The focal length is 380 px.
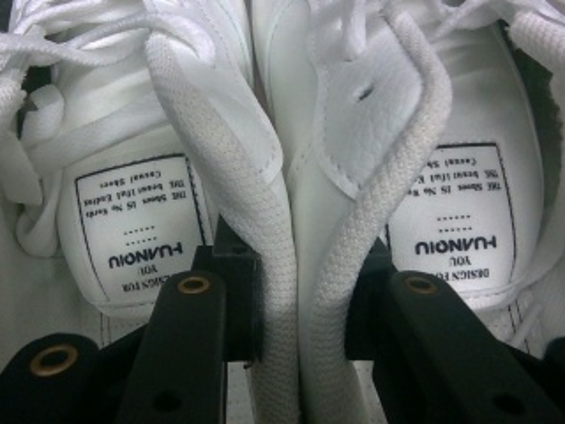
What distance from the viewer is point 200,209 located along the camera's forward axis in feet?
0.476

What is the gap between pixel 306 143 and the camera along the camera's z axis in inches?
3.95

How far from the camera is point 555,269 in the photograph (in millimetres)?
163

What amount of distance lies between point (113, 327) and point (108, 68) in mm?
105

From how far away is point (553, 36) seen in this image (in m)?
0.110

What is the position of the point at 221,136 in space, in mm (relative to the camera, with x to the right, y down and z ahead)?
(-13, -16, 82)

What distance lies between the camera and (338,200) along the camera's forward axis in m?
0.085

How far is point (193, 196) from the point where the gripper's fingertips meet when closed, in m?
0.049

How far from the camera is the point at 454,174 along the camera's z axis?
0.502 ft

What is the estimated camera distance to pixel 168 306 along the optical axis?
6.7cm

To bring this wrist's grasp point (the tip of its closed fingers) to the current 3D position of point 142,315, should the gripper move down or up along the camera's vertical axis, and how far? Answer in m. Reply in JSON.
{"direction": "down", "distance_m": 0.033}

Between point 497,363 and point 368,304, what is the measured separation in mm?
28

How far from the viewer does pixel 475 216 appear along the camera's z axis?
15.2 centimetres

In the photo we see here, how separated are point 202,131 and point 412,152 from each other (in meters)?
0.044

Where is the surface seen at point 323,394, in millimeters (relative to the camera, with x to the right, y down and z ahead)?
(9, 40, 84)

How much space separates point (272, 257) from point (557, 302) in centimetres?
13.7

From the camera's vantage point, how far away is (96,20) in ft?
0.468

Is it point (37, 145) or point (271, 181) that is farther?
point (37, 145)

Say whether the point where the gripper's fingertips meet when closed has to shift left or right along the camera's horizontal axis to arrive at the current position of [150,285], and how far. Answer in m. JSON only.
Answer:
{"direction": "left", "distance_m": 0.050}

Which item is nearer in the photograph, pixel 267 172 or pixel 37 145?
pixel 267 172

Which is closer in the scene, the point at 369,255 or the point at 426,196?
the point at 369,255

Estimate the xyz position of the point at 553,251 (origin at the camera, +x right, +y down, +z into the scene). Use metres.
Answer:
(0.105, 0.015, 0.158)

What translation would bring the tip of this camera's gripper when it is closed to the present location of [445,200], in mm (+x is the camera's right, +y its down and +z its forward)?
(61, -11, 38)

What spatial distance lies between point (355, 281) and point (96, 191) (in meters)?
0.108

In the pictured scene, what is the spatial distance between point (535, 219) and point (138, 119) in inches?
6.27
